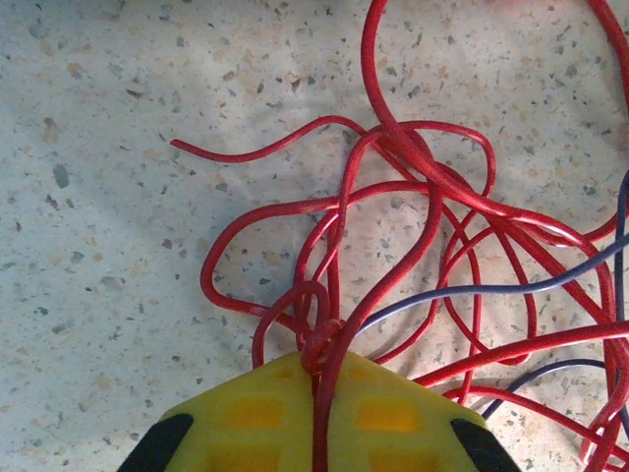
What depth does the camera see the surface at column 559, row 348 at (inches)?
4.6 inches

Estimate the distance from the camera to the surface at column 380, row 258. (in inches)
4.1 inches

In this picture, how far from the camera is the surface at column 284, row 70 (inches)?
3.8 inches

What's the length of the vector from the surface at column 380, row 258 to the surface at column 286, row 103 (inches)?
1.9 inches

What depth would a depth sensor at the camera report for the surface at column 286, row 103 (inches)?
3.9 inches

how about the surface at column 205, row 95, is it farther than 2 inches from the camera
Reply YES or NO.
YES

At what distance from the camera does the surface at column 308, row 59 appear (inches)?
3.9 inches

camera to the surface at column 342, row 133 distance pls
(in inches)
4.0 inches

